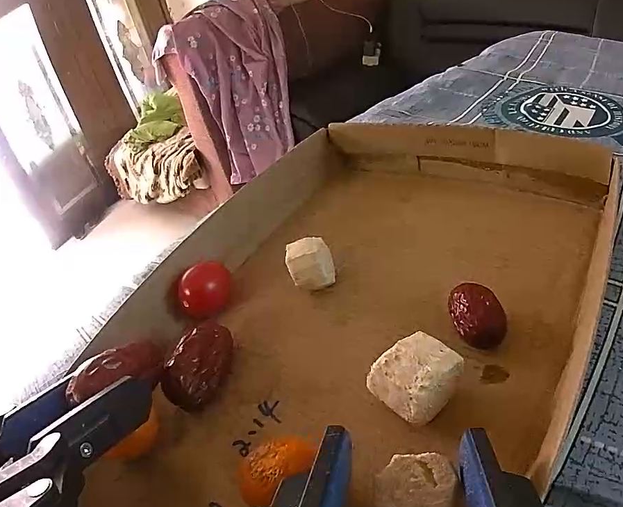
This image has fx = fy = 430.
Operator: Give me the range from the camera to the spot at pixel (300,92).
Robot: About 139.1cm from the camera.
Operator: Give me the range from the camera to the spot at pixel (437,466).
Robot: About 10.9cm from the camera.
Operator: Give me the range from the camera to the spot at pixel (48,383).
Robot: About 23.9cm from the camera.
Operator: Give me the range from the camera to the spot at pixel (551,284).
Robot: About 17.6cm from the camera.
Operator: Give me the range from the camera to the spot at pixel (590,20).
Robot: About 93.0cm from the camera.
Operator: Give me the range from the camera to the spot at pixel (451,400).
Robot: About 14.8cm from the camera.
